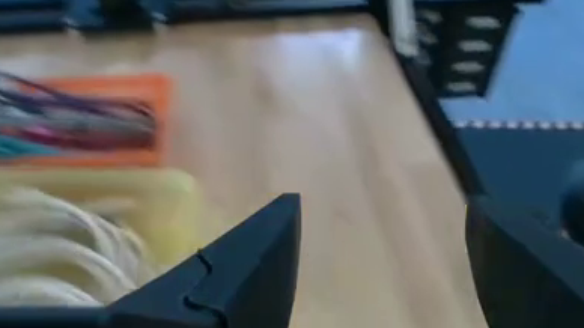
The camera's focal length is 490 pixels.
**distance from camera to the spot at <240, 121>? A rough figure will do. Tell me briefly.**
The distance between the lens and the spot at <240, 121> is 55 centimeters.

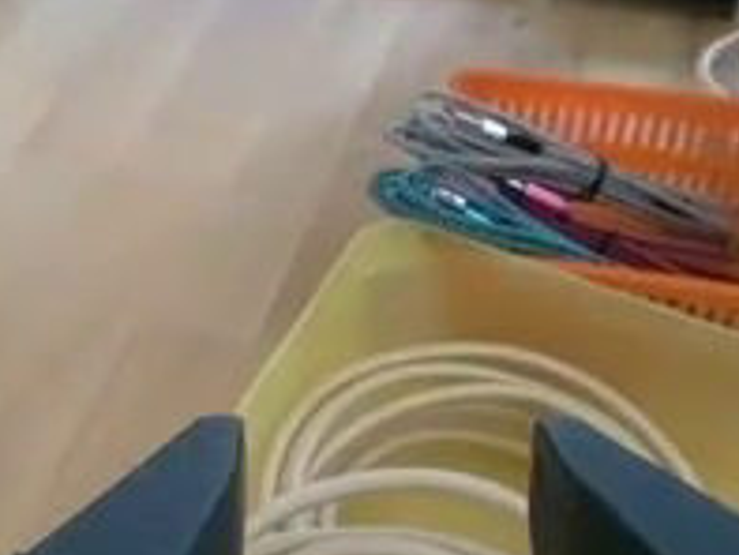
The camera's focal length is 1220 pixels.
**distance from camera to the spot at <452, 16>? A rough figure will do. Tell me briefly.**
The distance between the lens and the spot at <452, 16> is 65 centimeters.

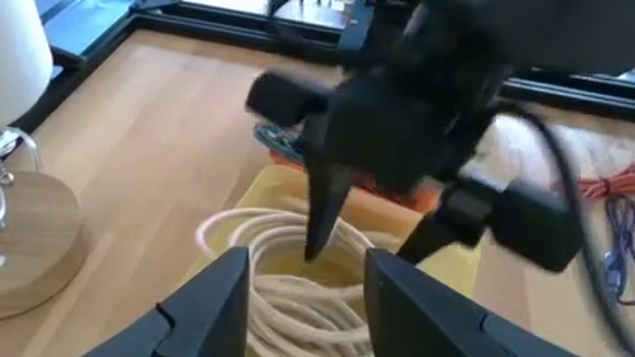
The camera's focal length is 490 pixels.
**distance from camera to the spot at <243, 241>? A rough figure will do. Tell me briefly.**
The distance between the lens and the spot at <243, 241> is 37 centimeters.

